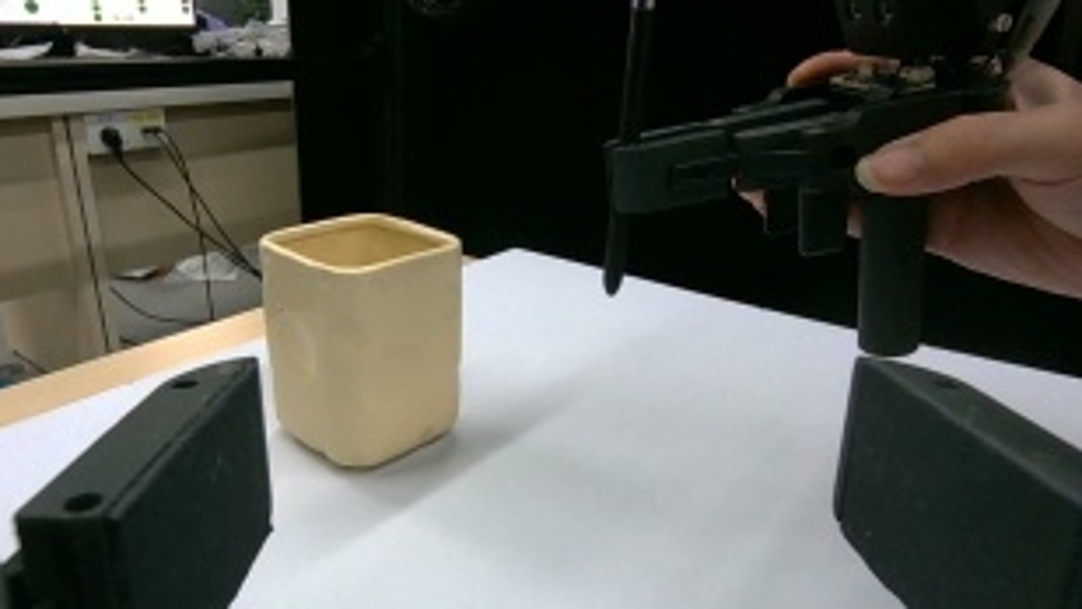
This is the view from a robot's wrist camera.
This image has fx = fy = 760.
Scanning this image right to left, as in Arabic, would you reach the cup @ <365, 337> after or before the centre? After
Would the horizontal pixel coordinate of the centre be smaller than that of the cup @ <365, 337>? No
